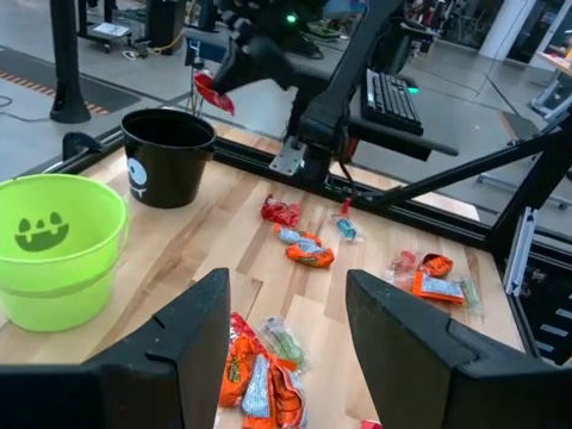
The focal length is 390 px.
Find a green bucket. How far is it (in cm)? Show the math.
Pixel: (43, 224)
Edge pixels: (10, 180), (102, 309)
Size in pixels = √((102 - 10)² + (309 - 180)²) = 158 px
True size ≈ 16.9 cm
Distance = focal length × true size / size in pixels = 390 × 16.9 / 158 = 41.7 cm
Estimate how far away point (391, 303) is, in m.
0.083
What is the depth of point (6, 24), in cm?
398.4
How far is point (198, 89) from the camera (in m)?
0.507
